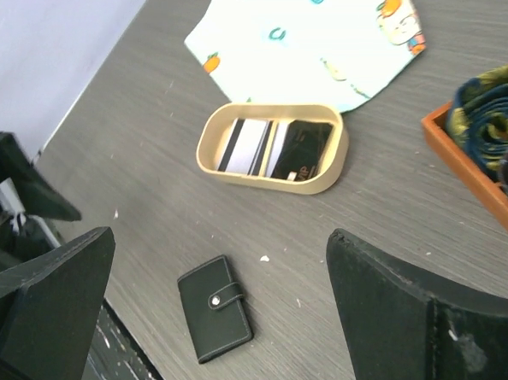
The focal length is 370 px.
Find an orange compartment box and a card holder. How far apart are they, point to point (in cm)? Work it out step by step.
Orange compartment box: pixel (482, 178), depth ≈ 30.4 cm
Card holder: pixel (215, 319), depth ≈ 41.7 cm
Difference across the image ≈ 27.3 cm
Depth difference = 41.7 - 30.4 = 11.3 cm
Total distance = √(difference across the image² + depth difference²) = √(27.3² + 11.3²) = 29.5 cm
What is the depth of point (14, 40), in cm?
74.5
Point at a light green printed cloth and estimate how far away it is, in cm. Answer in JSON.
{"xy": [310, 32], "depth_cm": 50.9}
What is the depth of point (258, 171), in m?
0.469
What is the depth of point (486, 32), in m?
0.394
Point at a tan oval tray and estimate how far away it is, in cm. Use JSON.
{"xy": [268, 179], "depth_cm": 41.8}
